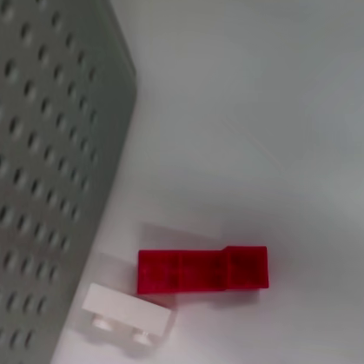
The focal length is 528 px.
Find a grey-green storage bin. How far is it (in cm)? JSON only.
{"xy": [35, 164], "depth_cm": 14.3}
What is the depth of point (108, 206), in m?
0.212
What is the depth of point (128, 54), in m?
0.208
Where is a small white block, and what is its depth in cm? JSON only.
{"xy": [128, 318], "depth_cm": 18.5}
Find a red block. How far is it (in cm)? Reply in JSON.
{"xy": [202, 270], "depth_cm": 19.5}
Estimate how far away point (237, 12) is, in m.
0.237
